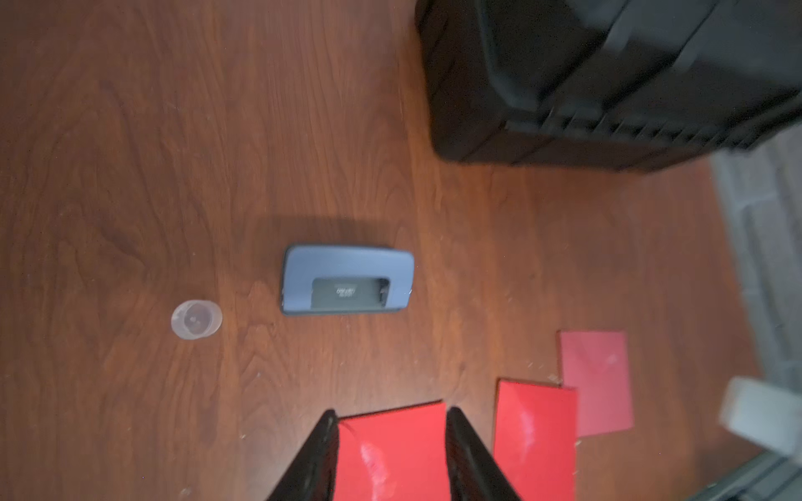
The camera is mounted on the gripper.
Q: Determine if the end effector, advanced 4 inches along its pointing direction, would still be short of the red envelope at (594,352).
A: Yes
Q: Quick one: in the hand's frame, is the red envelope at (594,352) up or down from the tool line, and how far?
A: Down 6.6 inches
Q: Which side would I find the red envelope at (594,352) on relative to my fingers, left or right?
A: Right
